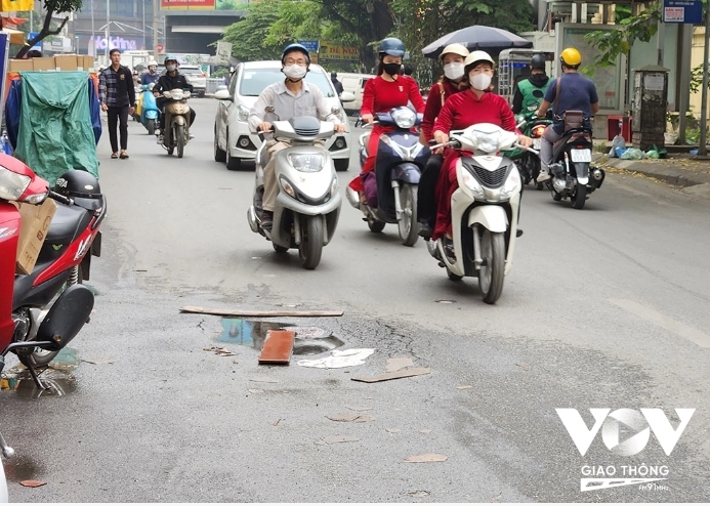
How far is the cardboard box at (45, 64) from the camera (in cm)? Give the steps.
Edges: (33, 64), (55, 63)
True size ≈ 27.2 cm
Size in the image = sqrt((55 - 33)^2 + (64 - 63)^2) = 22 px
Focal length ≈ 1230 px
Depth = focal length * true size / size in the image = 1230 * 27.2 / 22 = 1520.7 cm
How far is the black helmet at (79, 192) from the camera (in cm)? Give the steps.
Edges: (60, 176), (104, 203)
True size ≈ 27.9 cm
Size in the image = sqrt((104 - 60)^2 + (203 - 176)^2) = 52 px
Depth = focal length * true size / size in the image = 1230 * 27.9 / 52 = 659.9 cm
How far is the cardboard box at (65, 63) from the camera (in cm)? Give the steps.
Edges: (55, 62), (77, 62)
True size ≈ 27.9 cm
Size in the image = 77 - 55 = 22 px
Depth = focal length * true size / size in the image = 1230 * 27.9 / 22 = 1559.9 cm
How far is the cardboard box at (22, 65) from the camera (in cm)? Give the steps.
Edges: (8, 65), (33, 65)
True size ≈ 29.5 cm
Size in the image = 33 - 8 = 25 px
Depth = focal length * true size / size in the image = 1230 * 29.5 / 25 = 1451.4 cm
